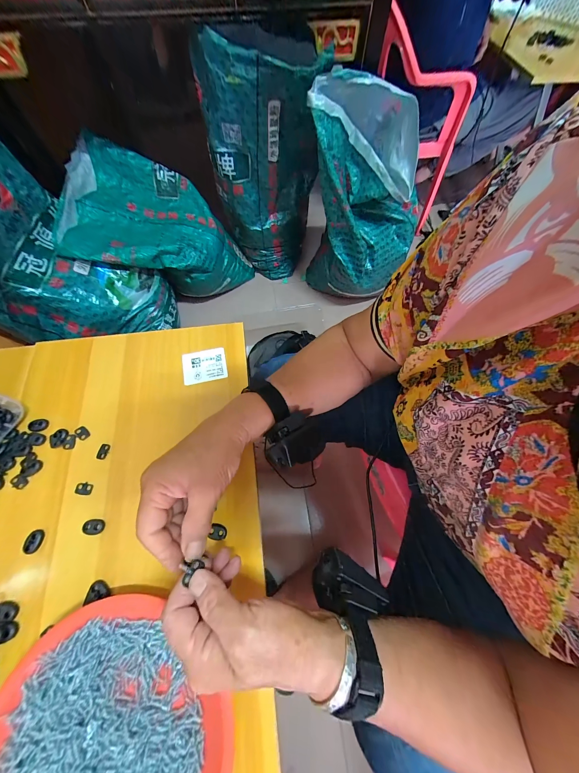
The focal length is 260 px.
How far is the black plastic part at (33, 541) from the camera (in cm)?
27.4
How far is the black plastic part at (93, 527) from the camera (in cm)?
27.9
